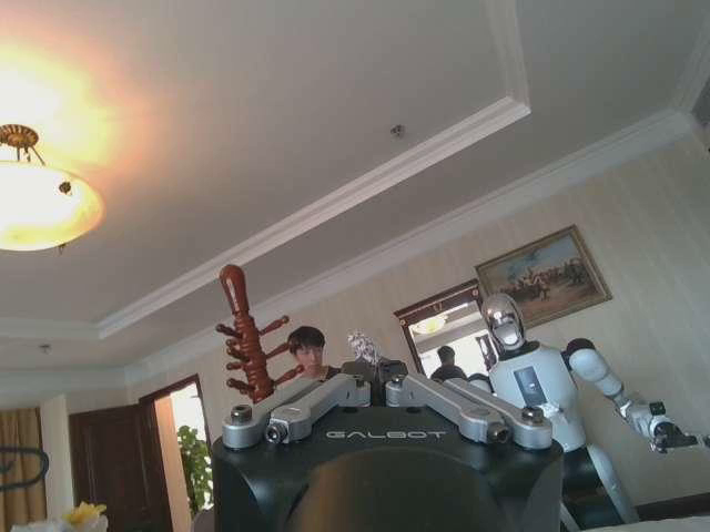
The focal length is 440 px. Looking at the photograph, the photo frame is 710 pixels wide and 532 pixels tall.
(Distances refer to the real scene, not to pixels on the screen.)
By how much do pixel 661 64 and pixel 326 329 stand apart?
3.13 m

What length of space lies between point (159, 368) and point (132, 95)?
3912mm

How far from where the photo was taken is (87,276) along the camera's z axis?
121.56 inches

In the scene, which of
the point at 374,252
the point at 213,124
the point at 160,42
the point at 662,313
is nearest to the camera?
the point at 160,42

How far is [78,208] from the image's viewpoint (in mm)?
1690

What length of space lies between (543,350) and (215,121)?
1.78m

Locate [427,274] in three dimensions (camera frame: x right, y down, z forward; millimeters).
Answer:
(670, 43, 3752)

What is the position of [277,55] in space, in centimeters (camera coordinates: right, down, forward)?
(-30.8, -91.5, 184.8)

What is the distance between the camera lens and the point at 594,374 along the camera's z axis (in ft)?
5.10

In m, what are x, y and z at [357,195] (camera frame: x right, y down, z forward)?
(0.054, -0.508, 2.993)

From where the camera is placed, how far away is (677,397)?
2838 mm

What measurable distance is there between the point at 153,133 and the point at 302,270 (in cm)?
206.6

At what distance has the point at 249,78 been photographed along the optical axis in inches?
75.10

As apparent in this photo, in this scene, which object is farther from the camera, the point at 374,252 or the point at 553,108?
the point at 374,252

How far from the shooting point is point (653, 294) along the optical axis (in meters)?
2.99

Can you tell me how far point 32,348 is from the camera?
3.68 m

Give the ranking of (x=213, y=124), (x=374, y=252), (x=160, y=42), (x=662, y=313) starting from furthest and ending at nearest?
(x=374, y=252) > (x=662, y=313) > (x=213, y=124) > (x=160, y=42)

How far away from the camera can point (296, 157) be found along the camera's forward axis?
255.6cm

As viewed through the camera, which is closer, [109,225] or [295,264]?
[109,225]

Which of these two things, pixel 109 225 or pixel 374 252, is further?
pixel 374 252

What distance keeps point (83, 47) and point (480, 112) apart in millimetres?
2097

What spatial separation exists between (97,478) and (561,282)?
15.201 feet

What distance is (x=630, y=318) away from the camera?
3030 mm
